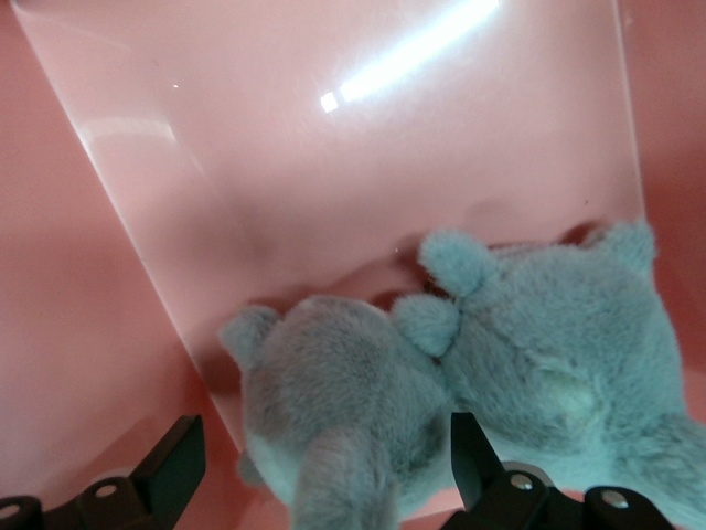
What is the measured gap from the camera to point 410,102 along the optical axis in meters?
0.169

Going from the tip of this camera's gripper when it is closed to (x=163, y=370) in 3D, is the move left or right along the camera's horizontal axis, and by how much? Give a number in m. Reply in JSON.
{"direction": "left", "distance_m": 0.075}

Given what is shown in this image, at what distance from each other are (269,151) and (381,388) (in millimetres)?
104

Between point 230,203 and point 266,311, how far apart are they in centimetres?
4.9

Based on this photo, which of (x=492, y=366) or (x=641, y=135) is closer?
(x=492, y=366)

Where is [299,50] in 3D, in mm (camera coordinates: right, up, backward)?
(-22, 83, -164)

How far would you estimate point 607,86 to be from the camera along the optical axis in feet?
0.545

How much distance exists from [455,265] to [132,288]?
0.137 meters

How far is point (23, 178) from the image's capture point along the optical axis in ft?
0.487

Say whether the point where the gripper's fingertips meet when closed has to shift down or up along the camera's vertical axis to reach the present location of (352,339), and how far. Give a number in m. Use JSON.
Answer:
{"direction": "up", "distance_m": 0.034}

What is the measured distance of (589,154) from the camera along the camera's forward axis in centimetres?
17.4

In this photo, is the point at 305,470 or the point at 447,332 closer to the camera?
the point at 305,470

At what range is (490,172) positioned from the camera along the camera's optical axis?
177 millimetres

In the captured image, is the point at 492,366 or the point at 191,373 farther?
the point at 191,373

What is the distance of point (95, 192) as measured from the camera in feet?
0.586

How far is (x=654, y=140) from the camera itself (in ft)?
0.534

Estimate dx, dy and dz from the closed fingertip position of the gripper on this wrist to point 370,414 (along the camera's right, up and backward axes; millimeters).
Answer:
(16, 12, 27)

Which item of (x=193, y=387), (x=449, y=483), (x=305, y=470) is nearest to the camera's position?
(x=305, y=470)

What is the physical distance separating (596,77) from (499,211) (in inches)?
2.45

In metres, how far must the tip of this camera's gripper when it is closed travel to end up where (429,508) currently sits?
0.115

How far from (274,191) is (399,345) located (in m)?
0.082

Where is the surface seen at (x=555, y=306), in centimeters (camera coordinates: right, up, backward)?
(6.5, -1.3, -13.8)

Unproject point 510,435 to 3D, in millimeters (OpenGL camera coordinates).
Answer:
(52, -56, -142)

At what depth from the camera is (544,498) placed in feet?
0.323

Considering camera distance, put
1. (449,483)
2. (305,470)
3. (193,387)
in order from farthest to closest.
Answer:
(193,387) > (449,483) > (305,470)

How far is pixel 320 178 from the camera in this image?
0.587 feet

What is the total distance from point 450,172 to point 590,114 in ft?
0.195
